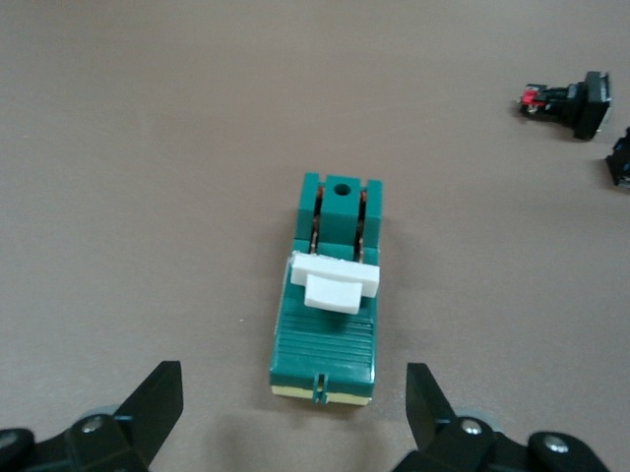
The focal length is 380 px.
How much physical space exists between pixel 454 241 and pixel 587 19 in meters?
0.415

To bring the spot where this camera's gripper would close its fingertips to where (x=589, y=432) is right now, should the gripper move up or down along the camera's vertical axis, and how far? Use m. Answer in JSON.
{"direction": "down", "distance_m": 0.024}

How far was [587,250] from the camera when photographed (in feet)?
0.773

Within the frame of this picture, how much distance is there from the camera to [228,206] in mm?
247

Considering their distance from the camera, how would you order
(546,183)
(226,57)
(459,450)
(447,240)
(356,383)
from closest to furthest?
(459,450) → (356,383) → (447,240) → (546,183) → (226,57)

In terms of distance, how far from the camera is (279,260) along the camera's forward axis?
0.728ft

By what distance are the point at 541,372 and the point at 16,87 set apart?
17.17 inches

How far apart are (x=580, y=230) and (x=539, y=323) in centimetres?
8.4

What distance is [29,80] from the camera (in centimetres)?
32.8

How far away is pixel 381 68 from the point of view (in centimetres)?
36.4

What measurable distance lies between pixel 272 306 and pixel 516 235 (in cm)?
16.0

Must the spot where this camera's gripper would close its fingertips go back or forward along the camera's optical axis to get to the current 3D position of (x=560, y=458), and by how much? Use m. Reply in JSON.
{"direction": "back", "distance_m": 0.073}

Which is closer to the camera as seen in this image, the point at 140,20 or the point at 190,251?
the point at 190,251

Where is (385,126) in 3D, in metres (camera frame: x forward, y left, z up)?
(0.306, -0.054, 0.092)

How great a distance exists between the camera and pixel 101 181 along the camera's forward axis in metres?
0.256

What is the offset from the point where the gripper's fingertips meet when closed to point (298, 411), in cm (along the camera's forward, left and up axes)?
(0.7, -0.2, -1.5)

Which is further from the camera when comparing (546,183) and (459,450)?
(546,183)

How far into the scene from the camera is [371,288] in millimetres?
163

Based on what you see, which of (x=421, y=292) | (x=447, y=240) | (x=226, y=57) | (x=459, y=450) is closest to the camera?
(x=459, y=450)

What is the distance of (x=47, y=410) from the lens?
0.546 ft

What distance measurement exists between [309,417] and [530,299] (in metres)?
0.137

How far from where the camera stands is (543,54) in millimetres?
395

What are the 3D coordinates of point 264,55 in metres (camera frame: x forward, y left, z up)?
(0.370, 0.052, 0.180)

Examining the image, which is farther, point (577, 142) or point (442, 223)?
point (577, 142)

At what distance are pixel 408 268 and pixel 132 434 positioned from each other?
158 mm

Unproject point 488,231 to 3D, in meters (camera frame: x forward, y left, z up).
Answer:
(0.242, -0.109, 0.006)

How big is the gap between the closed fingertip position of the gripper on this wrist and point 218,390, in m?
0.038
